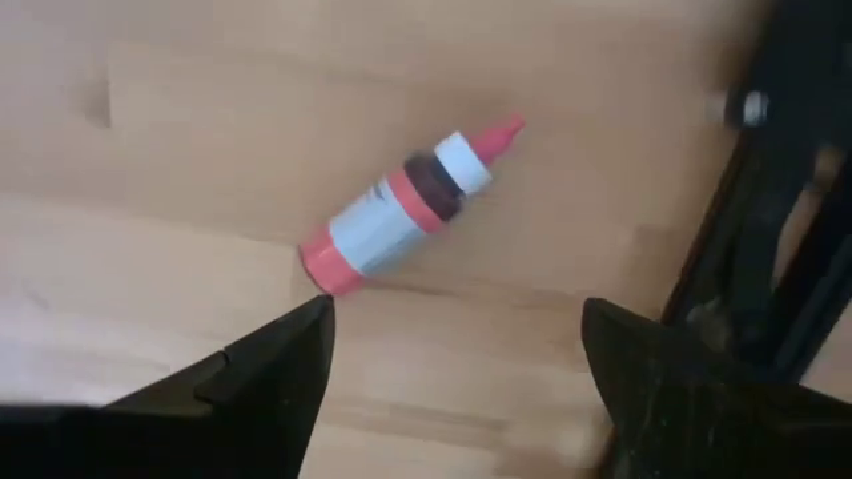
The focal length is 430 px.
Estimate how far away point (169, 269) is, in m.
0.24
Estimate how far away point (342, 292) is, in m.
0.22
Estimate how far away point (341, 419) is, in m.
0.28
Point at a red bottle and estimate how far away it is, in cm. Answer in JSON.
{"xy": [398, 206], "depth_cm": 19.7}
